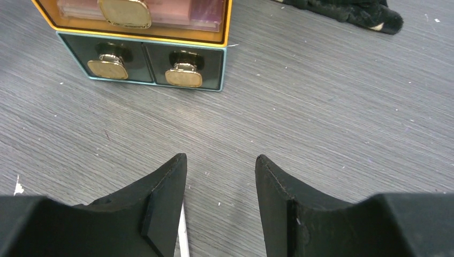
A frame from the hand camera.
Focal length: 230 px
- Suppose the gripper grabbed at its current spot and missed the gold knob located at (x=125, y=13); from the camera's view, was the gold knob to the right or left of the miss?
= left
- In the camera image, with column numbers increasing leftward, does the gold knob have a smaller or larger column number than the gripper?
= larger
